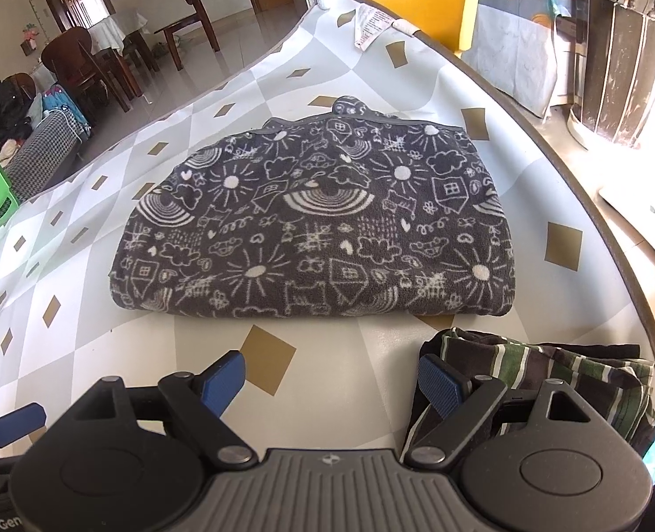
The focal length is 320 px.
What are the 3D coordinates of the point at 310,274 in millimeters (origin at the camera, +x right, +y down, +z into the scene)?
(-13, 6, 247)

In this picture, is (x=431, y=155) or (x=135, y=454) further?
(x=431, y=155)

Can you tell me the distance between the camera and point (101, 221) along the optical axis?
483mm

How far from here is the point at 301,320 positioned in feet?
0.877

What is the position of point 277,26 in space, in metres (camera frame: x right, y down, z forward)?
(-0.448, -2.156, 2.358)

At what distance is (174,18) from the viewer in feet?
9.039

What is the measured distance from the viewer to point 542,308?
0.288m

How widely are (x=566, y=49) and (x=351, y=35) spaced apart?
64.7cm

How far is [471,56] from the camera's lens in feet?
3.115

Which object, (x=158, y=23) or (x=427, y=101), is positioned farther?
(x=158, y=23)

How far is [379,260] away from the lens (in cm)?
27.3

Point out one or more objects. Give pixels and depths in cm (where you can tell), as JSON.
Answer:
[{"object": "folded green-and-brown striped garment", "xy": [540, 362], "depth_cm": 22.5}, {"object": "white printed label", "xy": [371, 25], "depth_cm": 45.4}, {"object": "checked tablecloth", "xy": [150, 181]}, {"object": "folded dark grey garment", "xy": [322, 230], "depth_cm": 27.3}]

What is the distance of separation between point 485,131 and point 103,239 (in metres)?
0.551

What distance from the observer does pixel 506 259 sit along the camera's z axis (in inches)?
10.74

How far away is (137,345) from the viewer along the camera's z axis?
11.30 inches

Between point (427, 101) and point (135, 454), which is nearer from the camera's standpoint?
point (135, 454)

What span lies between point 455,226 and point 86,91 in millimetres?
2793

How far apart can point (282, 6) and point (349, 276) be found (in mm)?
4465
